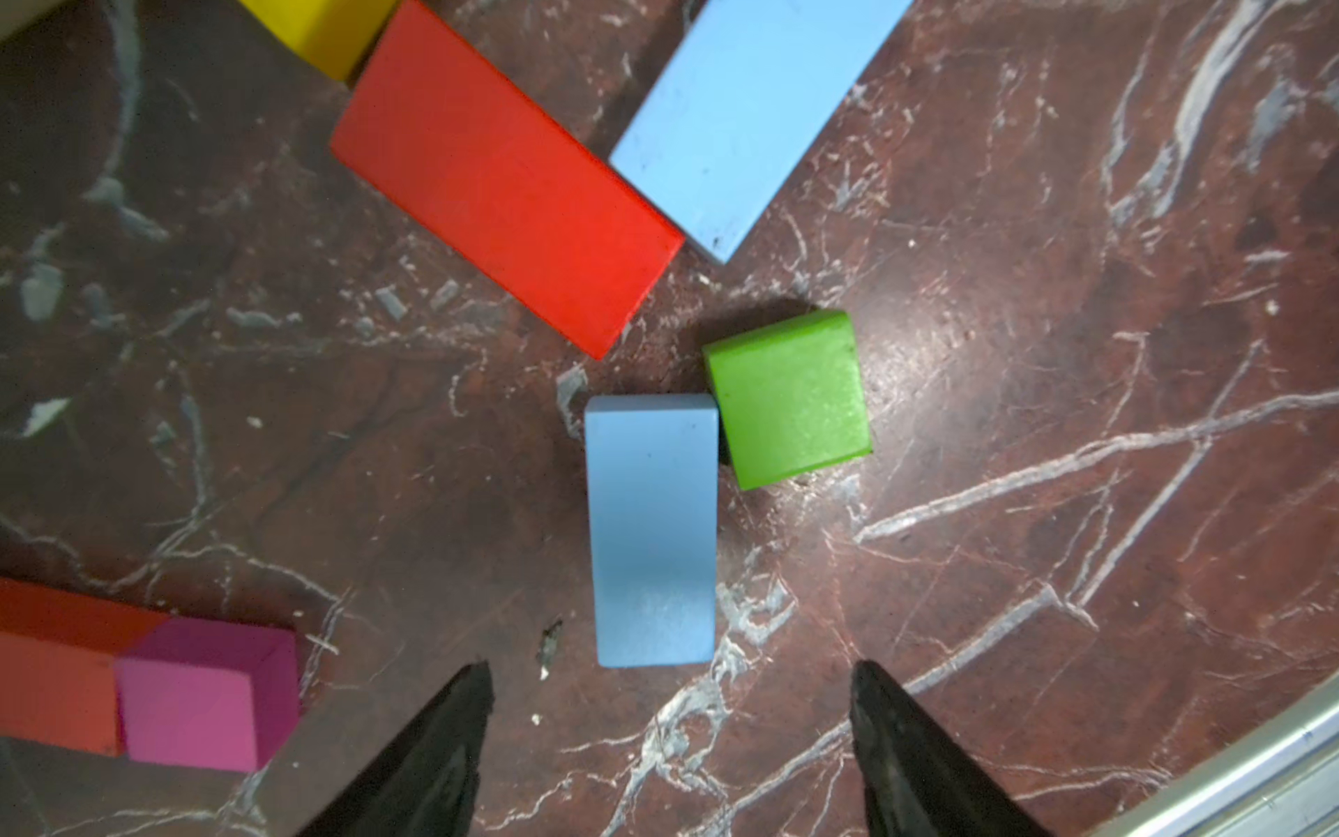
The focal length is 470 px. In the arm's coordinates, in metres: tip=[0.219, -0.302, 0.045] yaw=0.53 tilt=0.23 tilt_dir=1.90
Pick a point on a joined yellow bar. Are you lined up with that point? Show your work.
Joined yellow bar: pixel (328, 30)
Going straight down, the gripper lands at: (665, 624)
Error right in the image ≈ -0.058 m
Error up in the image ≈ 0.114 m
Image right, in the arm's axes = (cos(yaw), sin(yaw)) = (cos(0.53), sin(0.53)) = (0.863, 0.506)
Image up, in the arm's axes = (-sin(yaw), cos(yaw)) = (-0.506, 0.863)
Move = error right · image right + error up · image up = -0.058 · (0.863, 0.506) + 0.114 · (-0.506, 0.863) = (-0.108, 0.069) m
New position = tip + move = (0.219, -0.302) + (-0.108, 0.069) = (0.111, -0.233) m
Distance to move = √((-0.108)² + 0.069²) = 0.128 m
Lined up (within 0.02 m)? 0.128 ≥ 0.02, so no
